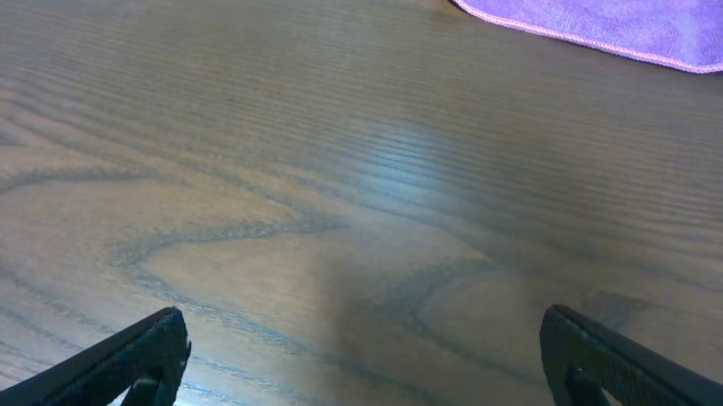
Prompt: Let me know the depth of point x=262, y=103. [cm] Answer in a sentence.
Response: The distance between the lens and point x=262, y=103 is 22.8 centimetres.

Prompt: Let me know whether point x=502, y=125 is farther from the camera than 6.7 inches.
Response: yep

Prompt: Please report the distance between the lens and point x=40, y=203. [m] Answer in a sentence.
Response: Point x=40, y=203 is at a depth of 0.195 metres.

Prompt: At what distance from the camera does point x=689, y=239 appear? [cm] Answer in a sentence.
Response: Along the camera's viewing axis, point x=689, y=239 is 19.7 centimetres out.

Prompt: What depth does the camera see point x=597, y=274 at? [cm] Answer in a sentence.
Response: The camera is separated from point x=597, y=274 by 18.7 centimetres.

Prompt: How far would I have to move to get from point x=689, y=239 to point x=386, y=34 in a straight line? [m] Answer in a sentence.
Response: In the real scene, point x=689, y=239 and point x=386, y=34 are separated by 0.219 metres, point to point.

